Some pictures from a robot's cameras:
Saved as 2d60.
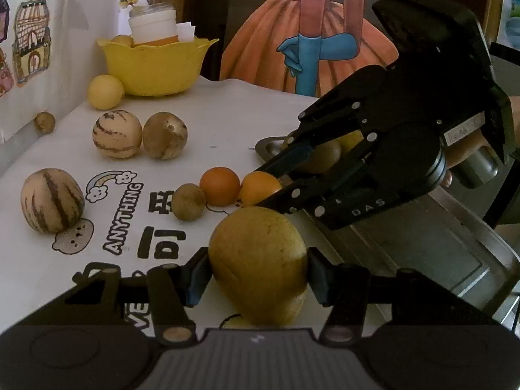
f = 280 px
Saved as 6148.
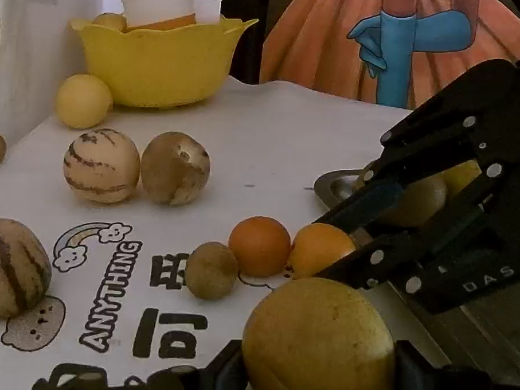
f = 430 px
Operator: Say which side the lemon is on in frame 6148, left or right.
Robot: left
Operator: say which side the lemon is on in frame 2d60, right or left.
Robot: left
